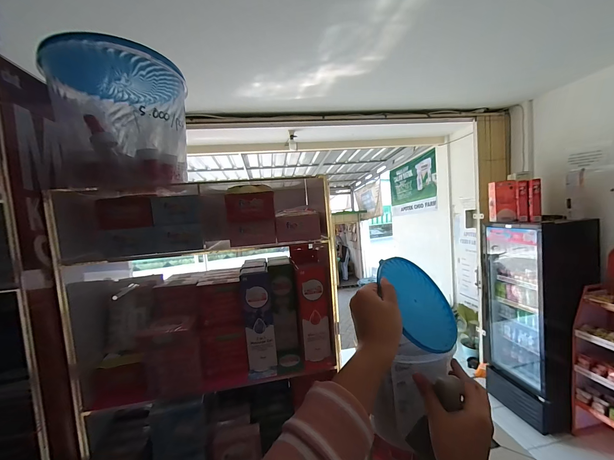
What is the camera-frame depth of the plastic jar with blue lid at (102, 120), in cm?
35.3
